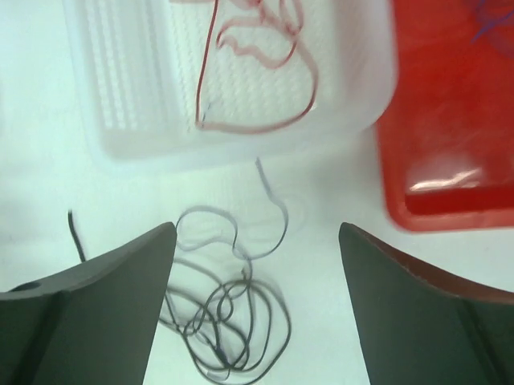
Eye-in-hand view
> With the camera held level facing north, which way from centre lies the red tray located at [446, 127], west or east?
east
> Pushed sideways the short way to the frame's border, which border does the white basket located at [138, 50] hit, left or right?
left
